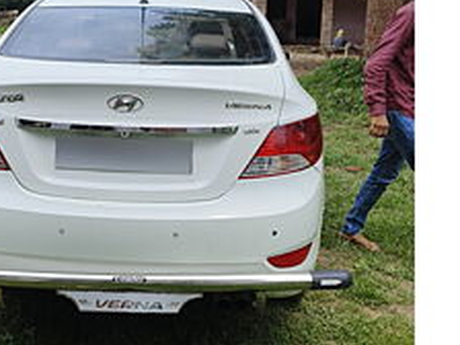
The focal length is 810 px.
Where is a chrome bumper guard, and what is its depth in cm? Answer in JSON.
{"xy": [132, 282], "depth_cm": 340.0}
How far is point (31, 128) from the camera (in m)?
3.44
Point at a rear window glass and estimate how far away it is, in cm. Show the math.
Pixel: (138, 35)
Edge pixels: (9, 35), (267, 42)
Size in pixels = √((267 − 9)² + (42 − 35)²) = 258 px
Actual size ≈ 129.8 cm
Depth = focal length × actual size / size in pixels = 810 × 129.8 / 258 = 407.5 cm
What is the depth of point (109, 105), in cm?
337.0
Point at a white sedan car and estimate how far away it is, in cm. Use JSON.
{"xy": [132, 159], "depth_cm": 340.0}
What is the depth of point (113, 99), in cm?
337.2
